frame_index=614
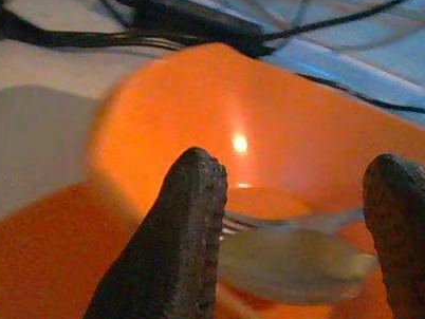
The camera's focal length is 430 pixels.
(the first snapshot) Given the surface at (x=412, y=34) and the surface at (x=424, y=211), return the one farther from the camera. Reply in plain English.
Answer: Between the surface at (x=424, y=211) and the surface at (x=412, y=34), the one that lies farther from the camera is the surface at (x=412, y=34).
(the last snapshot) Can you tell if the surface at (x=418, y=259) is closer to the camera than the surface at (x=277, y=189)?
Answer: yes
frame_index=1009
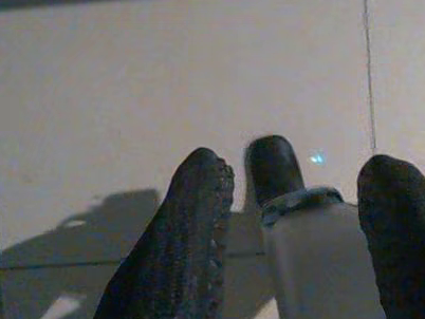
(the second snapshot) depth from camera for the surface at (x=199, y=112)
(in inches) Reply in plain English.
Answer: From the lens, the surface at (x=199, y=112) is about 24.0 inches away.
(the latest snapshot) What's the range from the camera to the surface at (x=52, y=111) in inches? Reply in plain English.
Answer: The distance from the camera to the surface at (x=52, y=111) is 25.2 inches.
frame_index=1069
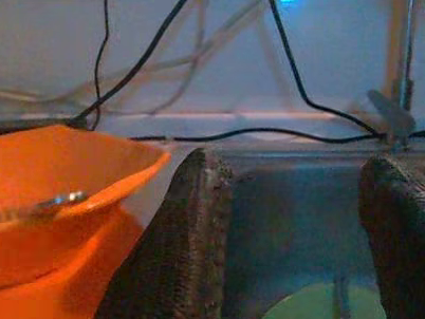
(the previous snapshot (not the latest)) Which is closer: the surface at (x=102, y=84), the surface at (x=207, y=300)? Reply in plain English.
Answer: Out of the surface at (x=102, y=84) and the surface at (x=207, y=300), closest to the camera is the surface at (x=207, y=300).
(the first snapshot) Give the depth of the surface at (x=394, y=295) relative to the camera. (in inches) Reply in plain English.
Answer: The surface at (x=394, y=295) sits 3.2 inches from the camera.
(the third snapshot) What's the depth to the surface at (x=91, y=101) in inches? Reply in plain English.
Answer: In camera coordinates, the surface at (x=91, y=101) has a depth of 22.0 inches.
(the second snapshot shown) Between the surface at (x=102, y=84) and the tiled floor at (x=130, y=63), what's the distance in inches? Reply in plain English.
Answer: The surface at (x=102, y=84) and the tiled floor at (x=130, y=63) are 2.0 inches apart.
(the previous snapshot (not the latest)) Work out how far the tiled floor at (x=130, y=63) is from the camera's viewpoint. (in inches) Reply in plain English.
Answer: Relative to the camera, the tiled floor at (x=130, y=63) sits at a depth of 24.2 inches.
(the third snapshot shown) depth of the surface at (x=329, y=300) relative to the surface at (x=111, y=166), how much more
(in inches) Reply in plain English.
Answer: The depth gap between the surface at (x=111, y=166) and the farther surface at (x=329, y=300) is 5.8 inches.
